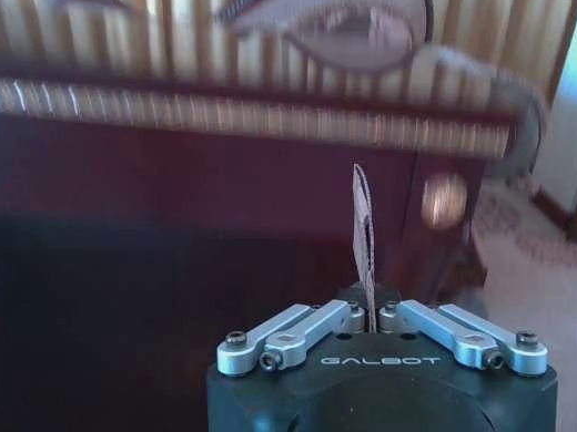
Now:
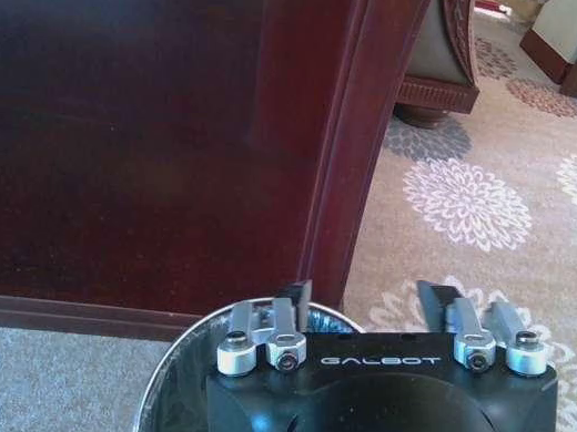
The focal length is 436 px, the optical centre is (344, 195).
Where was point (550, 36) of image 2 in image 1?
[548, 186]
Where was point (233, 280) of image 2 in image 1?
out of view
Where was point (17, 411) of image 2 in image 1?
out of view
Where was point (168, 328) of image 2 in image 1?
out of view
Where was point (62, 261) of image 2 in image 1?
out of view
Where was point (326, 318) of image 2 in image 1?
out of view
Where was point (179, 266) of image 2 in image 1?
out of view
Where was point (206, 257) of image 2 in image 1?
out of view
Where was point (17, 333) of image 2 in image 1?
out of view
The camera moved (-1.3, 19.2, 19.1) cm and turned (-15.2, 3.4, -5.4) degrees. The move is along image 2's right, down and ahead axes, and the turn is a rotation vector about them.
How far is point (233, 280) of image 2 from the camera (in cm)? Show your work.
In image 1: out of view, so can't triangulate
Depth by eye: about 59.5 cm
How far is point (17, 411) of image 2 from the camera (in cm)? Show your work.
In image 1: out of view, so can't triangulate
Depth by eye: about 53.8 cm
